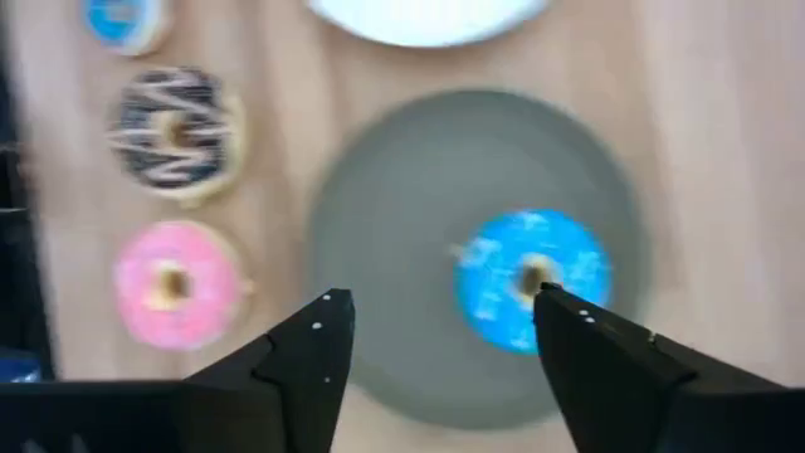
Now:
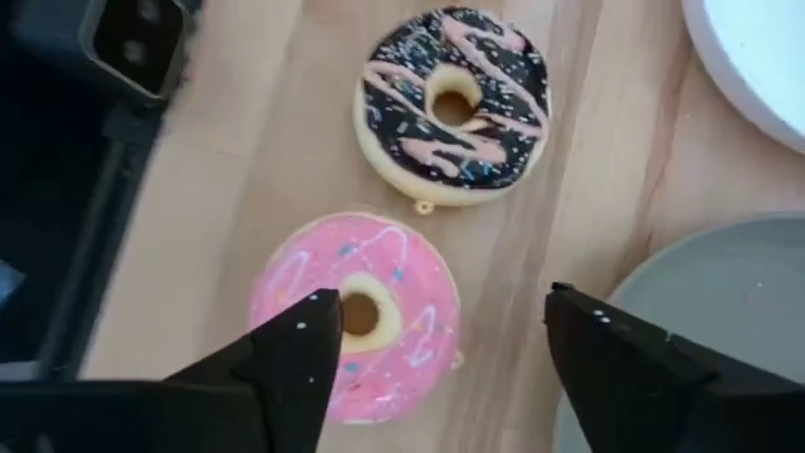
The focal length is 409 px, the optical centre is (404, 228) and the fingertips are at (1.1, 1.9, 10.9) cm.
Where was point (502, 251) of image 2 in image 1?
[263, 207]
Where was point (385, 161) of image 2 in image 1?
[149, 188]
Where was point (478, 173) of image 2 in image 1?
[198, 171]
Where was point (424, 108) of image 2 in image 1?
[154, 145]
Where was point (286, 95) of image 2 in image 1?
[93, 171]
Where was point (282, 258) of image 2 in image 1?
[119, 271]
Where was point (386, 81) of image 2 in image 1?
[121, 141]
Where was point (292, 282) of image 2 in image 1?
[126, 282]
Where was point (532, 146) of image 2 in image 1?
[225, 139]
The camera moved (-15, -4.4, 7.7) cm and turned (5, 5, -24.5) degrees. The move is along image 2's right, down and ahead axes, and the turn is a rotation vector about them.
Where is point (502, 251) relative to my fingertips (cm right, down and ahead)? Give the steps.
Same point in image 1: (263, 207)
Lens distortion: small
Without the rotation = (263, 207) rotated by (-5, -5, 24.5) degrees = (239, 176)
Parallax in x = 239 - 502 = -263 px
Pixels from centre = 239 - 404 = -165 px
Depth = (focal length × move right - pixels from centre × move ahead) / parallax = (409 × (-15) - (-165) × 7.7) / (-263) = (-6135 - (-1270.5)) / (-263) = -4864.5 / (-263) = 18.5 cm
Right of the camera = (x - centre x) × depth / focal length = (502 - 404) × 18.5 / 409 = 4.4 cm
Down from the camera = (y - centre y) × depth / focal length = (251 - 228) × 18.5 / 409 = 1.0 cm
From the fingertips = (right, down, depth) - fingertips = (4.4, 1.0, 18.5) - (1.1, 1.9, 10.9) = (3.3, -0.9, 7.6) cm
Between the fingers? no
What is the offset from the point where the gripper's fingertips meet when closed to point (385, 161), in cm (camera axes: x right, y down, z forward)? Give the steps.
Same point in image 1: (149, 188)
Lens distortion: small
Without the rotation = (149, 188) rotated by (-5, -5, 24.5) degrees = (137, 108)
Parallax in x = 137 - 385 = -248 px
Pixels from centre = 137 - 404 = -267 px
Depth = (focal length × move right - pixels from centre × move ahead) / parallax = (409 × (-15) - (-267) × 7.7) / (-248) = (-6135 - (-2055.9)) / (-248) = -4079.1 / (-248) = 16.4 cm
Right of the camera = (x - centre x) × depth / focal length = (385 - 404) × 16.4 / 409 = -0.8 cm
Down from the camera = (y - centre y) × depth / focal length = (161 - 228) × 16.4 / 409 = -2.7 cm
From the fingertips = (right, down, depth) - fingertips = (-0.8, -2.7, 16.4) - (1.1, 1.9, 10.9) = (-1.9, -4.6, 5.5) cm
Between the fingers? no
